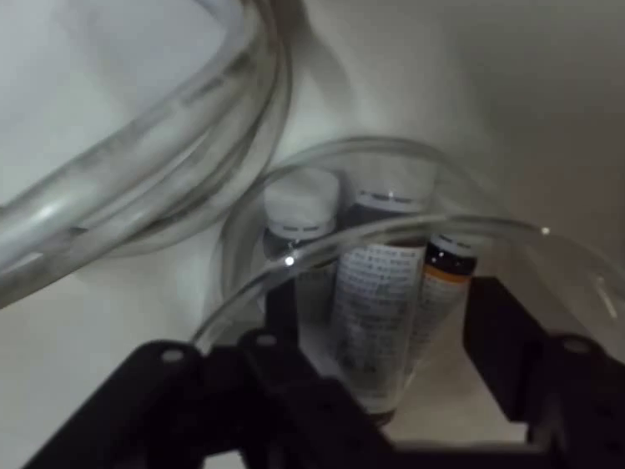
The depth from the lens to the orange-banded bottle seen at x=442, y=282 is 176 millimetres.
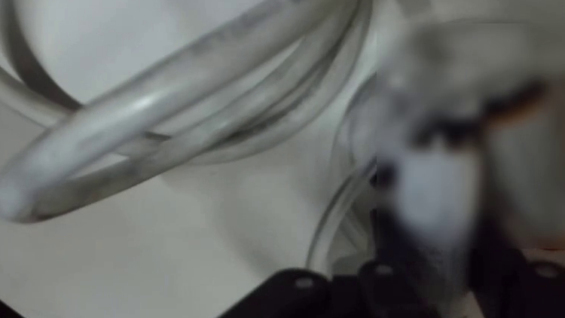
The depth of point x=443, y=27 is 168 millimetres.
